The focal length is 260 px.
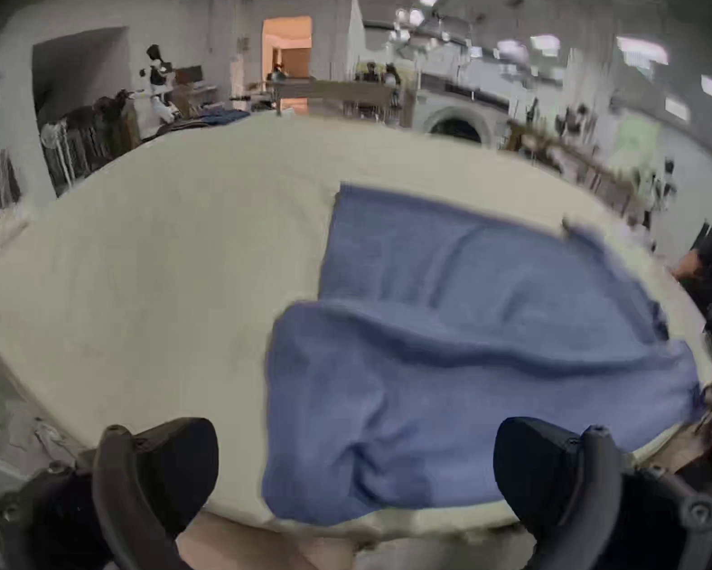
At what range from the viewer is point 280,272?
22.2 cm

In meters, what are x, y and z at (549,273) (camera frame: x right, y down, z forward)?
(0.251, -0.017, 0.274)

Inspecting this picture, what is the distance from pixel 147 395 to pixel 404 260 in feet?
0.808

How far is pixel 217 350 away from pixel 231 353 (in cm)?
1.1

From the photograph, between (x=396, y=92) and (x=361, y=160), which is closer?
(x=361, y=160)

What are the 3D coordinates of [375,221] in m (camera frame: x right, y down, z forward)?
(0.023, -0.074, 0.293)

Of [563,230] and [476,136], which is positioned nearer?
[563,230]

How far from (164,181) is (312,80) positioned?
128.3 centimetres

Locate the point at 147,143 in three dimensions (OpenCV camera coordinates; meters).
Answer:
(-0.702, -0.487, 0.595)

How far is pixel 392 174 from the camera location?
0.437 m

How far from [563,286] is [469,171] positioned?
40.9cm

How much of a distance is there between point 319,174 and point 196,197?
0.196 meters

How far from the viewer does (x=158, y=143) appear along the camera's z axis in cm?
57.8

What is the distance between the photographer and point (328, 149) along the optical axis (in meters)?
0.516

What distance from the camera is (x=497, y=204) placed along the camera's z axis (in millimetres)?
424

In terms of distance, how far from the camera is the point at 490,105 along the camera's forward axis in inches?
45.17

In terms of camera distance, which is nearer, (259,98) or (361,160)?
(361,160)

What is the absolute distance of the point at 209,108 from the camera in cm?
287.7

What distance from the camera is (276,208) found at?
30.2 cm

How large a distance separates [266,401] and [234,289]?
0.333 feet

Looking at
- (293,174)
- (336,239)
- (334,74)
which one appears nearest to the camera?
(336,239)

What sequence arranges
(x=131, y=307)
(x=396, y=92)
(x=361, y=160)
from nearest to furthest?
(x=131, y=307) < (x=361, y=160) < (x=396, y=92)

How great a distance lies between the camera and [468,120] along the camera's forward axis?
1.242 m
